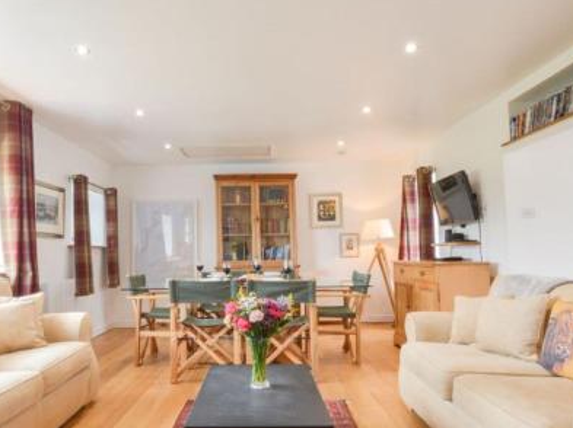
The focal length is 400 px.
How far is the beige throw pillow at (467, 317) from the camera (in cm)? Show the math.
Opposite edges: (470, 296), (463, 344)
True span ≈ 31.8 cm
Span in the image = √((470 − 463)² + (344 − 296)²) = 49 px
Distance from the camera = focal length × true span / span in the image = 400 × 31.8 / 49 = 259.6 cm
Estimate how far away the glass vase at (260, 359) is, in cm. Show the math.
Opposite edges: (258, 337), (260, 388)
True span ≈ 25.0 cm
Span in the image = √((260 − 258)² + (388 − 337)²) = 51 px
Distance from the camera = focal length × true span / span in the image = 400 × 25.0 / 51 = 196.1 cm
